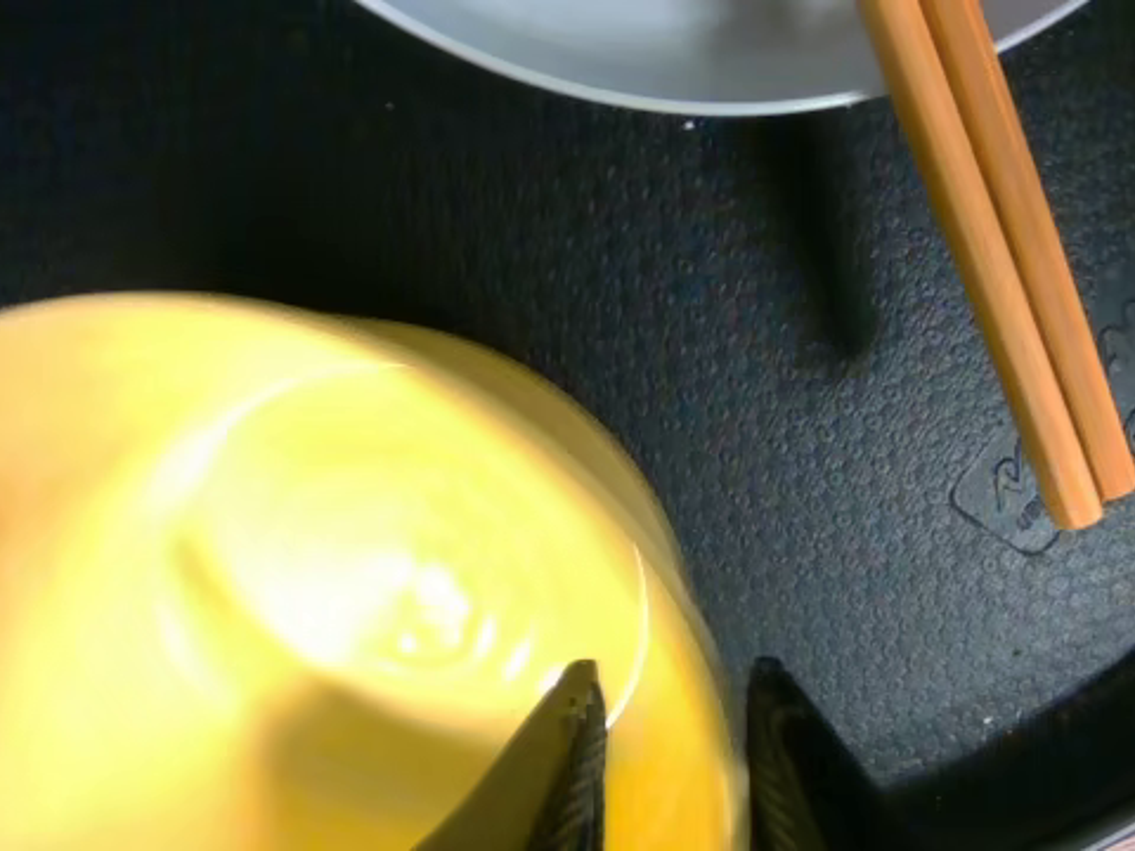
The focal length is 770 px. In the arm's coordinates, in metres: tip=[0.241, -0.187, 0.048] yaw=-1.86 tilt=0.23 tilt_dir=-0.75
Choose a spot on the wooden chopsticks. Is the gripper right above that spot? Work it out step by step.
Wooden chopsticks: at (999, 261)
Going straight down, the gripper lands at: (652, 562)
Error right in the image ≈ 0.047 m
Error up in the image ≈ 0.053 m
Image right, in the arm's axes = (cos(yaw), sin(yaw)) = (cos(-1.86), sin(-1.86)) = (-0.285, -0.958)
Image up, in the arm's axes = (-sin(yaw), cos(yaw)) = (0.958, -0.285)
Move = error right · image right + error up · image up = 0.047 · (-0.285, -0.958) + 0.053 · (0.958, -0.285) = (0.037, -0.060) m
New position = tip + move = (0.241, -0.187) + (0.037, -0.060) = (0.278, -0.247) m
Length of the move = √(0.037² + (-0.060)²) = 0.070 m
Lined up (within 0.02 m)? 0.070 ≥ 0.02, so no
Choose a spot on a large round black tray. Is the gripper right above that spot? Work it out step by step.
Large round black tray: at (871, 521)
Going straight down, the gripper lands at: (652, 562)
Error right in the image ≈ 0.045 m
Error up in the image ≈ 0.001 m
Image right, in the arm's axes = (cos(yaw), sin(yaw)) = (cos(-1.86), sin(-1.86)) = (-0.285, -0.958)
Image up, in the arm's axes = (-sin(yaw), cos(yaw)) = (0.958, -0.285)
Move = error right · image right + error up · image up = 0.045 · (-0.285, -0.958) + 0.001 · (0.958, -0.285) = (-0.012, -0.043) m
New position = tip + move = (0.241, -0.187) + (-0.012, -0.043) = (0.229, -0.230) m
Length of the move = √((-0.012)² + (-0.043)²) = 0.045 m
Lined up (within 0.02 m)? 0.045 ≥ 0.02, so no
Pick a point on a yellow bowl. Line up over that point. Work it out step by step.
Yellow bowl: at (277, 544)
Going straight down, the gripper lands at: (652, 562)
Error right in the image ≈ -0.063 m
Error up in the image ≈ 0.004 m
Image right, in the arm's axes = (cos(yaw), sin(yaw)) = (cos(-1.86), sin(-1.86)) = (-0.285, -0.958)
Image up, in the arm's axes = (-sin(yaw), cos(yaw)) = (0.958, -0.285)
Move = error right · image right + error up · image up = -0.063 · (-0.285, -0.958) + 0.004 · (0.958, -0.285) = (0.022, 0.059) m
New position = tip + move = (0.241, -0.187) + (0.022, 0.059) = (0.263, -0.128) m
Length of the move = √(0.022² + 0.059²) = 0.063 m
Lined up before the move (within 0.02 m)? 0.063 ≥ 0.02, so no
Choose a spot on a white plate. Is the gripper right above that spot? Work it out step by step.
White plate: at (708, 48)
Going straight down, the gripper lands at: (652, 562)
Error right in the image ≈ 0.009 m
Error up in the image ≈ 0.084 m
Image right, in the arm's axes = (cos(yaw), sin(yaw)) = (cos(-1.86), sin(-1.86)) = (-0.285, -0.958)
Image up, in the arm's axes = (-sin(yaw), cos(yaw)) = (0.958, -0.285)
Move = error right · image right + error up · image up = 0.009 · (-0.285, -0.958) + 0.084 · (0.958, -0.285) = (0.078, -0.033) m
New position = tip + move = (0.241, -0.187) + (0.078, -0.033) = (0.319, -0.220) m
Length of the move = √(0.078² + (-0.033)²) = 0.085 m
Lined up (within 0.02 m)? 0.085 ≥ 0.02, so no
